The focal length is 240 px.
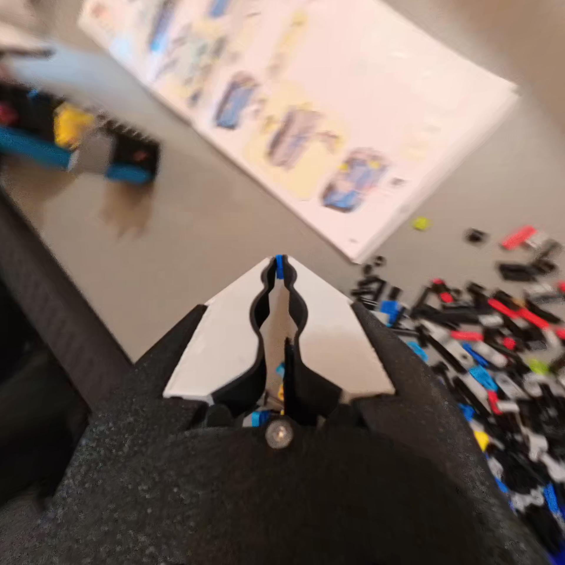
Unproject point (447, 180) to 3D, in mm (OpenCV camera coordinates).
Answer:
(105, -65, 151)

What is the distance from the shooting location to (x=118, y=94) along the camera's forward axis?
0.239 meters

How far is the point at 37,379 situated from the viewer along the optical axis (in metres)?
0.331

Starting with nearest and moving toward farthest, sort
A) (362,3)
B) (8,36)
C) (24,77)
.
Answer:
(362,3) → (8,36) → (24,77)

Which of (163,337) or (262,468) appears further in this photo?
(163,337)

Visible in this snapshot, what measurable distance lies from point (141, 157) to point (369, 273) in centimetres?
22.5

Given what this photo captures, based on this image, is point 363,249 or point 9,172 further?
point 9,172

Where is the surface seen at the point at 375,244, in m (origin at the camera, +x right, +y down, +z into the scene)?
(0.067, -0.027, 0.171)

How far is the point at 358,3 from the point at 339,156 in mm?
86

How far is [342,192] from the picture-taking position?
0.564 ft

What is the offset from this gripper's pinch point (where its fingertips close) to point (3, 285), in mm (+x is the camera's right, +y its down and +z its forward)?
(-405, 19, 192)

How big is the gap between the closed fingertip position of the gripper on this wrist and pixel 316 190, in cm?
6.6

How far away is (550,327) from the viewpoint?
0.141m

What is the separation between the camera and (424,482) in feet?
0.146

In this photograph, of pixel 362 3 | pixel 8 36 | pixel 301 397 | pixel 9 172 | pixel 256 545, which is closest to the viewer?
pixel 256 545

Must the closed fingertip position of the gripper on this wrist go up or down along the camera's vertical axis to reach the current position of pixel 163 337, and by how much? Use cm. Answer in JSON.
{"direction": "down", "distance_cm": 3.4}

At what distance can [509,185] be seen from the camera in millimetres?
140

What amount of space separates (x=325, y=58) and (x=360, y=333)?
18.4 centimetres

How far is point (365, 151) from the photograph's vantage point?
0.163m

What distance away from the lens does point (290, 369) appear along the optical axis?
205mm

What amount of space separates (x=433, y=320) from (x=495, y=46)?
0.532 feet

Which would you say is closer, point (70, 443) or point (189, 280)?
point (189, 280)

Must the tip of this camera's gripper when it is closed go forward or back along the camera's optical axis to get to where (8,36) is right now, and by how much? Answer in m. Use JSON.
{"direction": "forward", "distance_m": 0.038}

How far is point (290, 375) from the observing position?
0.675 ft

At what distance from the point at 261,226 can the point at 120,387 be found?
161mm

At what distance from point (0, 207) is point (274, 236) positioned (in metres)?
0.401

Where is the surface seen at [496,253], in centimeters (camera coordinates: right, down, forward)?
(13.2, -1.8, 14.7)
